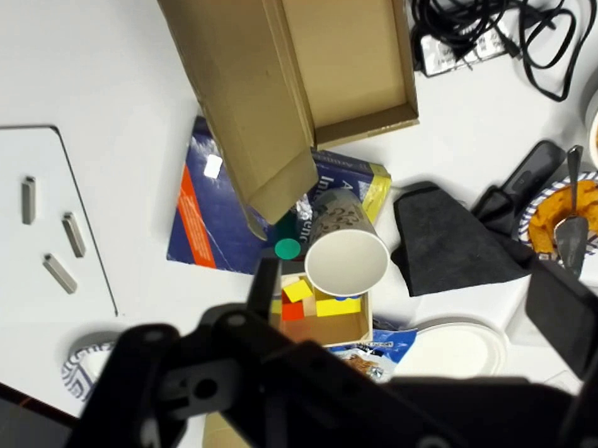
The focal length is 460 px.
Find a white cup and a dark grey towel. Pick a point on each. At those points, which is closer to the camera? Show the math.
White cup: at (346, 261), depth ≈ 48.2 cm
Dark grey towel: at (450, 257), depth ≈ 61.5 cm
Compare the depths: 48.2 < 61.5
Closer: white cup
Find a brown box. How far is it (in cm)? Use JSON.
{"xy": [296, 58], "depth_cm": 50.5}
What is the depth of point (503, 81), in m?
0.541
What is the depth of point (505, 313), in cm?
75.3
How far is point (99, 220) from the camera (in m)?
0.606
